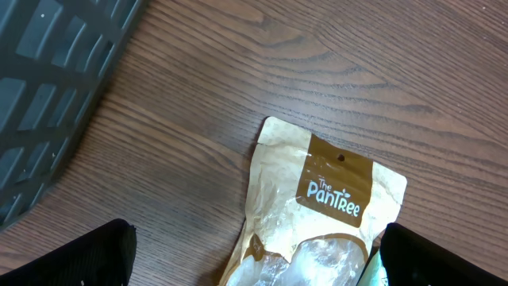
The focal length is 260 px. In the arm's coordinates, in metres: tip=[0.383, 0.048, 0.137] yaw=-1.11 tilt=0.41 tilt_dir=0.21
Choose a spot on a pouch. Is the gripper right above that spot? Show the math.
Pouch: at (318, 214)
Where the gripper would land: (236, 171)
Gap right in the image ≈ 0.066 m
Gap up in the image ≈ -0.031 m
Image right, in the arm's axes = (cos(yaw), sin(yaw)) = (cos(-1.11), sin(-1.11)) = (0.445, -0.896)
Image up, in the arm's axes = (-sin(yaw), cos(yaw)) = (0.896, 0.445)
Move = gap right × image right + gap up × image up = 0.066 × (0.445, -0.896) + (-0.031) × (0.896, 0.445) = (0.002, -0.073) m
Goal = tip + move = (0.383, 0.048) + (0.002, -0.073) = (0.385, -0.025) m
Distance to move = √(0.002² + (-0.073)²) = 0.073 m
Lined up (within 0.02 m)? 0.073 ≥ 0.02, so no
